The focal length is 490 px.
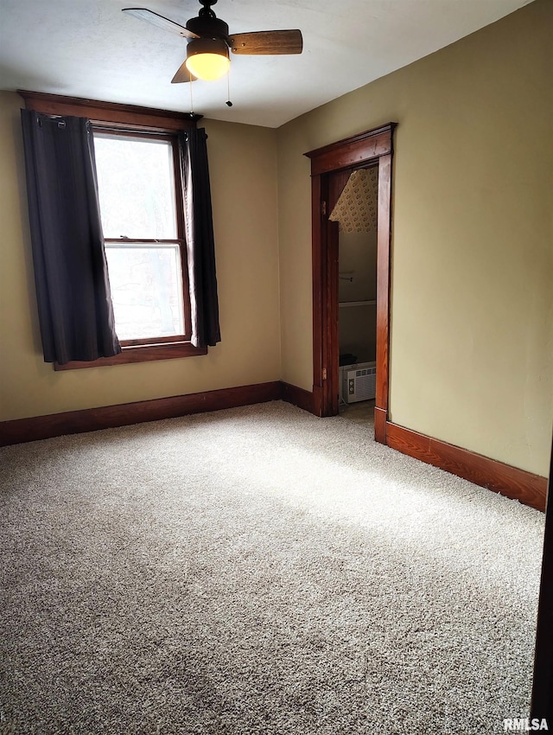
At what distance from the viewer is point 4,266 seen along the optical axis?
3.63 metres

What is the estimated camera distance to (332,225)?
410 centimetres

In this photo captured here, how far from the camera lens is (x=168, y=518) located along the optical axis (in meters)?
2.60

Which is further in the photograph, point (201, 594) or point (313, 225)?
point (313, 225)

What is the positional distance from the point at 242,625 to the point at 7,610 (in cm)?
93

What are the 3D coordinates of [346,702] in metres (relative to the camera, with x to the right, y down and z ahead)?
(0.21, 1.00, 1.45)

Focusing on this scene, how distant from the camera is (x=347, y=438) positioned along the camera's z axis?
3.76 metres

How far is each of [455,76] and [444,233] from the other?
2.89ft

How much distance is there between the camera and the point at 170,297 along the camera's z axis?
436 cm

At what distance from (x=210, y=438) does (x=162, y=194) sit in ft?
6.99

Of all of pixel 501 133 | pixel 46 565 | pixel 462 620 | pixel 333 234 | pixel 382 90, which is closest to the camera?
pixel 462 620

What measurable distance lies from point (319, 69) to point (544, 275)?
196 cm

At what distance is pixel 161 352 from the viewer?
4.29 m

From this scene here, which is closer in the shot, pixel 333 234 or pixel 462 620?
pixel 462 620

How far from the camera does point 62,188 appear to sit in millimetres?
3650

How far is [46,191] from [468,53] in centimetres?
293

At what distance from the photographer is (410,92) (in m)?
3.11

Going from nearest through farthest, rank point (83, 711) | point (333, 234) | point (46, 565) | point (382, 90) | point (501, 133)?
point (83, 711) < point (46, 565) < point (501, 133) < point (382, 90) < point (333, 234)

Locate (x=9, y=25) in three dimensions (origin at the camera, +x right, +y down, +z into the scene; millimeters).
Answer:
(-1401, -1790, 2543)

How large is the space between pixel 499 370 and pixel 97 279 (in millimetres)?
2976

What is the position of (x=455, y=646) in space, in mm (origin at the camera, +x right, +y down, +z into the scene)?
(614, 955, 1663)

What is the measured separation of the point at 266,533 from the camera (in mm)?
2426
